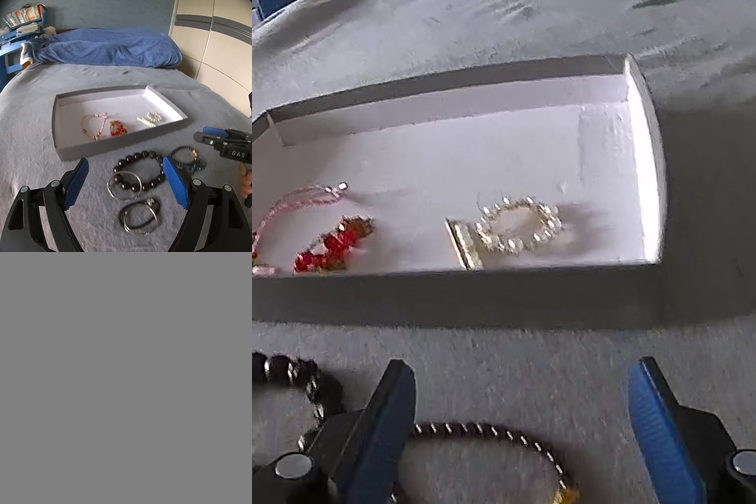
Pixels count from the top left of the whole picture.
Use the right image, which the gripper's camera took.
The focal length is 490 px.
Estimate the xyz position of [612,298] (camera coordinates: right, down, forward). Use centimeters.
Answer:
(3.9, 1.7, 17.4)

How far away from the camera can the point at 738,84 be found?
1.064 feet

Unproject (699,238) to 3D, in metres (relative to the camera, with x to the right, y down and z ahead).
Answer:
(0.092, -0.006, 0.217)

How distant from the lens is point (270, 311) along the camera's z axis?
0.721 ft

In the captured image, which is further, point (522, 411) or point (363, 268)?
point (363, 268)

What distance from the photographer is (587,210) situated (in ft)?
0.79

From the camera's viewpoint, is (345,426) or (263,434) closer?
(345,426)

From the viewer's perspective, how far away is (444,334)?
203mm

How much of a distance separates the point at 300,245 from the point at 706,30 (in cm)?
40.4

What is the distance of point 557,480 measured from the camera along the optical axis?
0.489 ft

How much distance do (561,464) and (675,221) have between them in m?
0.13

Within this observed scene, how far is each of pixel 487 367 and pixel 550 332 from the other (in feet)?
0.09

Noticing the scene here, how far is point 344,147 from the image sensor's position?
0.35 meters

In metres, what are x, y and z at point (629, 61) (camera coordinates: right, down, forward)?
(0.080, -0.122, 0.290)

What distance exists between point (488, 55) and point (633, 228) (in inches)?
11.25

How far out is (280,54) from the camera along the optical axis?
0.59 metres

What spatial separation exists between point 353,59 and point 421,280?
17.10 inches

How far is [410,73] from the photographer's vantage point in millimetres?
442

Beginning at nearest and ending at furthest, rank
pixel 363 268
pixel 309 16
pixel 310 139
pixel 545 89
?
pixel 363 268
pixel 545 89
pixel 310 139
pixel 309 16

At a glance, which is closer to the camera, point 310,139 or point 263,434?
point 263,434

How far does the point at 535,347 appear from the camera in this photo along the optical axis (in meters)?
0.19

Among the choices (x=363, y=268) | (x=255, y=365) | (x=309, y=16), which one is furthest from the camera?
(x=309, y=16)

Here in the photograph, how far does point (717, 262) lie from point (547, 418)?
10.3 centimetres
